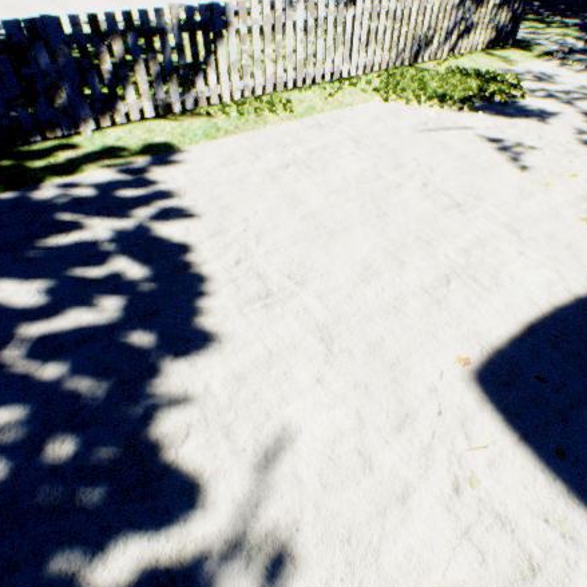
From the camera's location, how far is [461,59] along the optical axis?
877cm

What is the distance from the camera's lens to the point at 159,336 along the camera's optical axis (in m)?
3.28

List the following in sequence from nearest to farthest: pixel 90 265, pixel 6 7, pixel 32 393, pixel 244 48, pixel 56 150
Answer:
pixel 32 393
pixel 90 265
pixel 56 150
pixel 244 48
pixel 6 7

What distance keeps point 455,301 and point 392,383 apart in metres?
1.06

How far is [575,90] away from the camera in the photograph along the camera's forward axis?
298 inches

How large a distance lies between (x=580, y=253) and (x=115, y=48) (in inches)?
225

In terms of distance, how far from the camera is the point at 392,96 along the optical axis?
23.1 ft

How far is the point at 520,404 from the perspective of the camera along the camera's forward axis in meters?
2.82

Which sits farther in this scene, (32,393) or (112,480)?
(32,393)

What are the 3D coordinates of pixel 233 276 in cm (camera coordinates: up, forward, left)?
(15, 377, 51)

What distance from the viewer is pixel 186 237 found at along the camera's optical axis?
13.7 feet

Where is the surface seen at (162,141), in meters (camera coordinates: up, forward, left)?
(1.96, 5.66, 1.66)

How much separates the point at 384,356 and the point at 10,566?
2.42m

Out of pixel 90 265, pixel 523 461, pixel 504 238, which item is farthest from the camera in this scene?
pixel 504 238

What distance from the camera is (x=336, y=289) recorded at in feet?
12.0

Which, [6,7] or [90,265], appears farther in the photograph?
[6,7]

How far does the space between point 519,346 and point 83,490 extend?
307cm

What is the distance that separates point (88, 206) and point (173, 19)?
2771 millimetres

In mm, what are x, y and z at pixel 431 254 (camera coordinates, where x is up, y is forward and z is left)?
(371, 4006, -1329)

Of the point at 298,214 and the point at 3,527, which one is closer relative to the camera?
the point at 3,527

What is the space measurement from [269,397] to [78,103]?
4.65 m

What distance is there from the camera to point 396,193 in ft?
15.8

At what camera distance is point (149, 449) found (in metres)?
2.63
